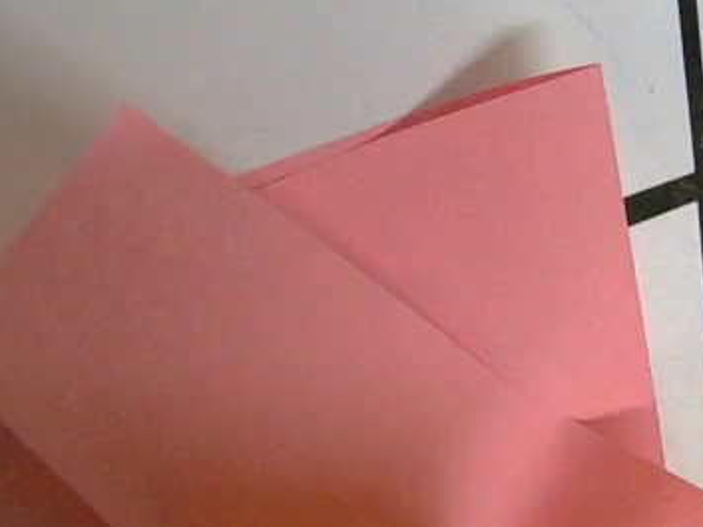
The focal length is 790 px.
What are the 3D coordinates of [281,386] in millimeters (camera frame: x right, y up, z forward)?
(-6, -11, 73)

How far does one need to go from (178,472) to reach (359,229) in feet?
0.096

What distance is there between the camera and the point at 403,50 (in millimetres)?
82

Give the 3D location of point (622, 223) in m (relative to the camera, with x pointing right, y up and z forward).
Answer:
(0.033, 0.005, 0.095)

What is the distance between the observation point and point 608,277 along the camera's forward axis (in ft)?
0.305

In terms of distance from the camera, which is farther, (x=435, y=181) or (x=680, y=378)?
(x=680, y=378)

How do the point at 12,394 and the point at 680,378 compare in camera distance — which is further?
the point at 680,378

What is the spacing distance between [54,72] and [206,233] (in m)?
0.017

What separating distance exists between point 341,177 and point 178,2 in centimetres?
2.1

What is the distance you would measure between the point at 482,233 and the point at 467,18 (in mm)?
23

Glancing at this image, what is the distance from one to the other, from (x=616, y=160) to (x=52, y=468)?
0.232 feet

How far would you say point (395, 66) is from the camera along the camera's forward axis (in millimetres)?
81

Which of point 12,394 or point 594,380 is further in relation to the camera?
point 594,380

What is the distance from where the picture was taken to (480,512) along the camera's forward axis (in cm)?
8.1

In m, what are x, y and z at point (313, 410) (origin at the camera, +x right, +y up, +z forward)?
(-0.003, -0.014, 0.074)

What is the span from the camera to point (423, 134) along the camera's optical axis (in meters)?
0.083

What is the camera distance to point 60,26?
0.066 metres

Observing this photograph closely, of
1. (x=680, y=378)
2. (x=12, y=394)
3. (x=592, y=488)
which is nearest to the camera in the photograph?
(x=12, y=394)

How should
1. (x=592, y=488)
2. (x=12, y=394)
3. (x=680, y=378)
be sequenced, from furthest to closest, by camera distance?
1. (x=680, y=378)
2. (x=592, y=488)
3. (x=12, y=394)

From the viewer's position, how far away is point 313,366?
2.92 inches

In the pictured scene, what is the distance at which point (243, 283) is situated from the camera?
73 millimetres

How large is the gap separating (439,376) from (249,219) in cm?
2.4

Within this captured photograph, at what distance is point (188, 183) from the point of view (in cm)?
7.1
